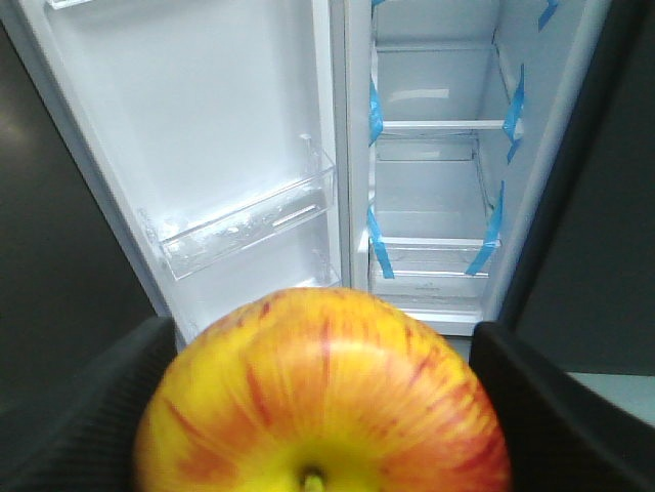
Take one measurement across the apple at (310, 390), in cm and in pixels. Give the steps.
Physical size ~ 6.0 cm
Edges: (157, 390), (483, 390)
Apparent size = 483 - 157 = 326 px
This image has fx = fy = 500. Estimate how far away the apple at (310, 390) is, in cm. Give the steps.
Distance = focal length * physical size / apparent size = 500 * 6.0 / 326 = 9.2 cm
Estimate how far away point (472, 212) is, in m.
1.339
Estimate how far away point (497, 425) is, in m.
0.093
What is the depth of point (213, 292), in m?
0.866
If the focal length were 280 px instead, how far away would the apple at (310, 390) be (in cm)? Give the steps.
Distance = focal length * physical size / apparent size = 280 * 6.0 / 326 = 5.2 cm
